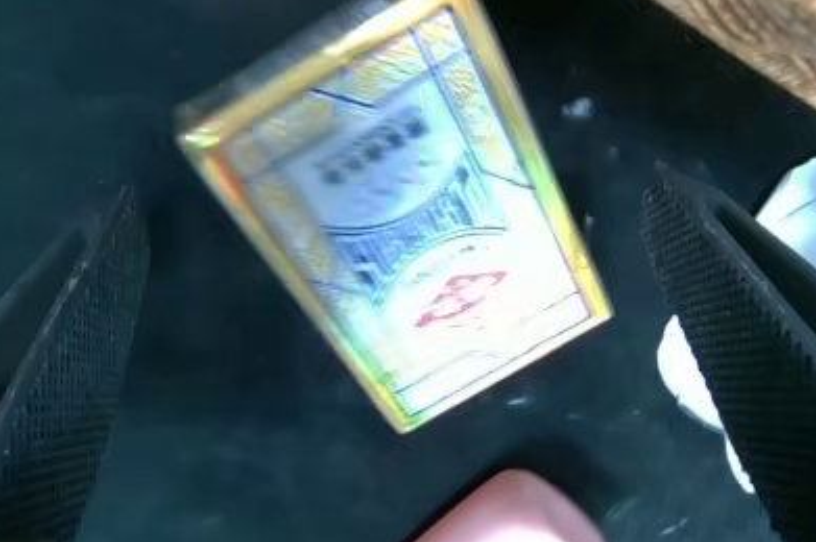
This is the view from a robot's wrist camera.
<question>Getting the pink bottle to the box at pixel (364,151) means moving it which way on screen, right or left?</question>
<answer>left</answer>
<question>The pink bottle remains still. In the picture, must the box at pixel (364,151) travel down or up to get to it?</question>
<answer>down</answer>
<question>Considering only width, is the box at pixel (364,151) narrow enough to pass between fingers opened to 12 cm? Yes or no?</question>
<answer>yes</answer>
